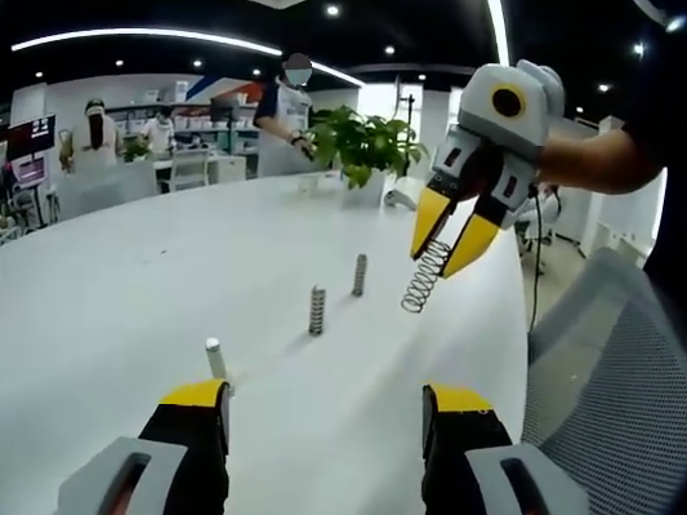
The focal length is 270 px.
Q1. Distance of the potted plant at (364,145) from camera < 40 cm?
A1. No.

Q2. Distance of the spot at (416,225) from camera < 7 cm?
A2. No.

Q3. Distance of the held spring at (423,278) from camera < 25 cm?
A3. Yes.

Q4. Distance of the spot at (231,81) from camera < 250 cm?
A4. No.

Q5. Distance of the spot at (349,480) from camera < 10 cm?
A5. No.

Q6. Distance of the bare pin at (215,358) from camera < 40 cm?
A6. Yes.

